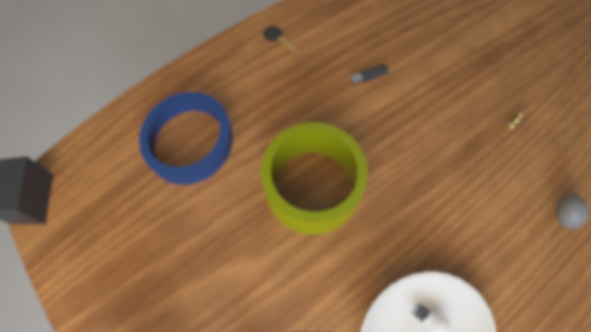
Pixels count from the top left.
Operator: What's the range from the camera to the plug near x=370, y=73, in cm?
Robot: 42.8 cm
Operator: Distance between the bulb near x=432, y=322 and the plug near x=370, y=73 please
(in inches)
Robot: 10.5 in
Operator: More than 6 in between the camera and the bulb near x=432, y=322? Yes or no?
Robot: yes
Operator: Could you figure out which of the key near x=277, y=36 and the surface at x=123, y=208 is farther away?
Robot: the key near x=277, y=36
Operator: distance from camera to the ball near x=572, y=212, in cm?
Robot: 34.2 cm
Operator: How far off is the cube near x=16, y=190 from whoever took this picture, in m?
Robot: 0.331 m
